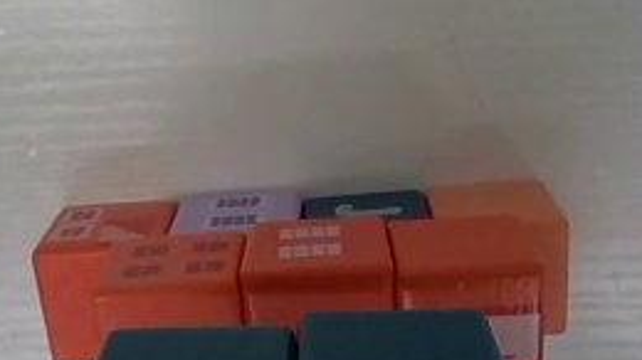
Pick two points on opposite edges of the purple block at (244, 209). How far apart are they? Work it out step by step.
True span ≈ 2.9 cm
Edges: (178, 213), (299, 207)
Span in pixels = √((299 − 178)² + (213 − 207)²) = 121 px
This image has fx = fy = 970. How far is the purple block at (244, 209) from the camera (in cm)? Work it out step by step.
Depth = focal length × true span / span in pixels = 970 × 2.9 / 121 = 23.2 cm
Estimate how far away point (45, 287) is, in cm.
21.9
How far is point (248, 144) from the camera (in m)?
0.24
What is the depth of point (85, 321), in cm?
22.2
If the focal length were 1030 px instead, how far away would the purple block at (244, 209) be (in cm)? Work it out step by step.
Depth = focal length × true span / span in pixels = 1030 × 2.9 / 121 = 24.7 cm
